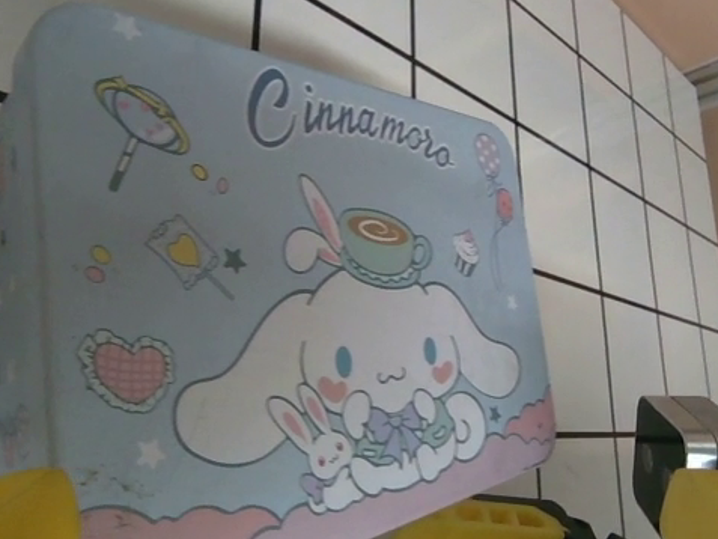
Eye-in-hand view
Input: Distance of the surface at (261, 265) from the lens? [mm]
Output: 145 mm
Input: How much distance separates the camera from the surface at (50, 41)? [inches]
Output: 4.8 in
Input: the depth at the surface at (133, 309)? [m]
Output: 0.123 m
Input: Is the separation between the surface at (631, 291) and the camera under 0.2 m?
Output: no
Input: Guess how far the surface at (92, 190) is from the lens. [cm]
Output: 12.3 cm
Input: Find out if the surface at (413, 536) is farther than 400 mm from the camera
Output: no
